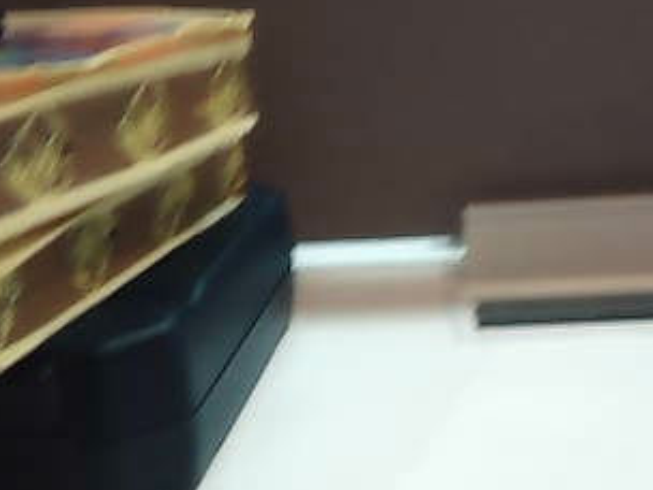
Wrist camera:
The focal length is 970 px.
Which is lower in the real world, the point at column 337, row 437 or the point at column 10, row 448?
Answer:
the point at column 337, row 437
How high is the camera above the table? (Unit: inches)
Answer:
roughly 9.7 in
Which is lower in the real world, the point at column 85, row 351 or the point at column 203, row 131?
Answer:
the point at column 85, row 351
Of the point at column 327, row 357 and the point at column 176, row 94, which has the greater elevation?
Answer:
the point at column 176, row 94
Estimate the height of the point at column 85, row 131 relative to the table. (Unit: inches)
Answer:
roughly 6.6 in
